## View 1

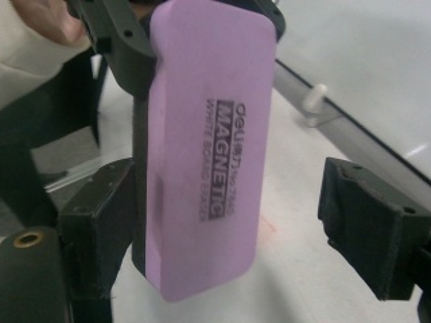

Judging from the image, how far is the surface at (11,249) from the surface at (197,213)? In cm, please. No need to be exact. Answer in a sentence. The segment joining the surface at (11,249) and the surface at (197,213) has a length of 6 cm.
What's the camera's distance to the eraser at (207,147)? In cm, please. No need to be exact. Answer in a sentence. As far as I can tell, the eraser at (207,147) is 11 cm from the camera.
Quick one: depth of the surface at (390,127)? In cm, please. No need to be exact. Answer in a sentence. Along the camera's viewing axis, the surface at (390,127) is 18 cm out.
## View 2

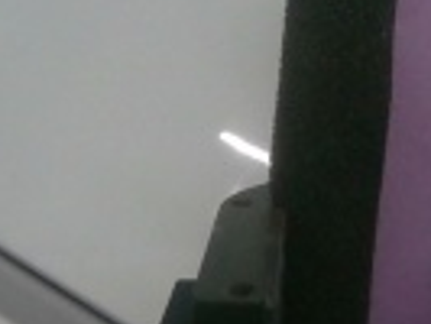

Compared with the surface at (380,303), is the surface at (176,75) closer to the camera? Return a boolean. False
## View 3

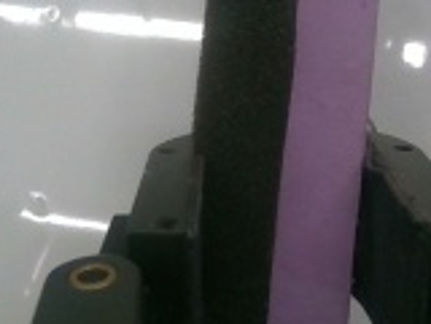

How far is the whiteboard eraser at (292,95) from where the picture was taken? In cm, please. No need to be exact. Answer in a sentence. Relative to the camera, the whiteboard eraser at (292,95) sits at a depth of 10 cm.
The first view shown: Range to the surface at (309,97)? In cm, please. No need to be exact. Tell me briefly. The surface at (309,97) sits 23 cm from the camera.
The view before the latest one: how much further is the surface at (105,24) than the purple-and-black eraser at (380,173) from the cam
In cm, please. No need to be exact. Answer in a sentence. From the viewpoint, the surface at (105,24) is farther than the purple-and-black eraser at (380,173) by approximately 14 cm.
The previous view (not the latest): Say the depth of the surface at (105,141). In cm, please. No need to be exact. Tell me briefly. The depth of the surface at (105,141) is 23 cm.
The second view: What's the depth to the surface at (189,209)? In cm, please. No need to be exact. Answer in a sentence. The z-distance from the camera to the surface at (189,209) is 21 cm.
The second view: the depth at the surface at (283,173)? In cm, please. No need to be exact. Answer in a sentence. From where the picture was taken, the surface at (283,173) is about 9 cm away.
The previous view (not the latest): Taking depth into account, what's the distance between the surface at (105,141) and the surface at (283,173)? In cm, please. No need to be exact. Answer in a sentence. A straight line from the surface at (105,141) to the surface at (283,173) would be 14 cm long.
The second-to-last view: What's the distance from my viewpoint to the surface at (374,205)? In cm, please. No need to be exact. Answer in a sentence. The surface at (374,205) lies at roughly 9 cm from the camera.
